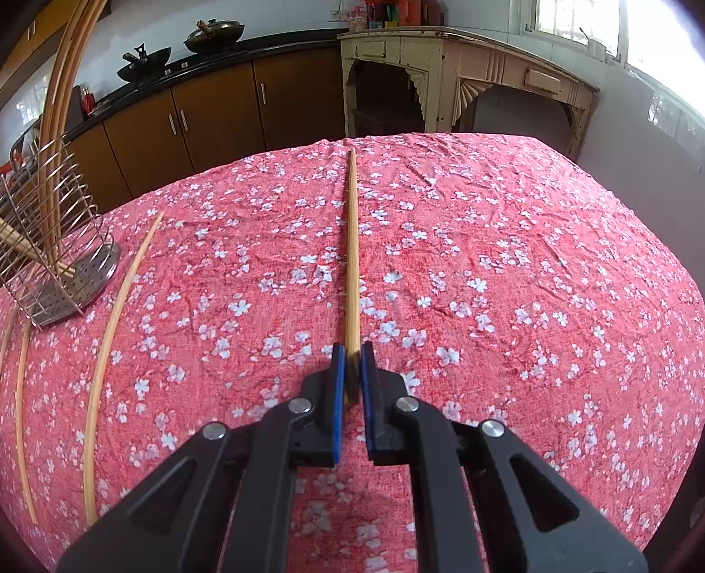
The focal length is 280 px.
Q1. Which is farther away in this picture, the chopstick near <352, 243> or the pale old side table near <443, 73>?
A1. the pale old side table

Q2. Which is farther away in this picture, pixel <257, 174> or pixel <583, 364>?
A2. pixel <257, 174>

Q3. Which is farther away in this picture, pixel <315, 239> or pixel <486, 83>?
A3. pixel <486, 83>

